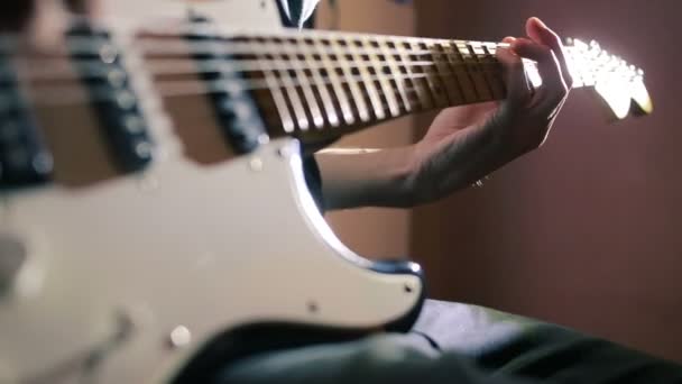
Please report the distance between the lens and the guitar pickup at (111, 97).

Approximately 52.3 cm.

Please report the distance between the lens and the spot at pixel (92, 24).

Approximately 52.9 cm.

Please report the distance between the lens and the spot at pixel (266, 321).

Approximately 55.1 cm.

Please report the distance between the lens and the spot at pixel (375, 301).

Approximately 58.3 cm.

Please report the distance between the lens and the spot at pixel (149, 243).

Approximately 52.7 cm.

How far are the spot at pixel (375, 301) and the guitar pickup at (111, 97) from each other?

Approximately 18.5 cm.

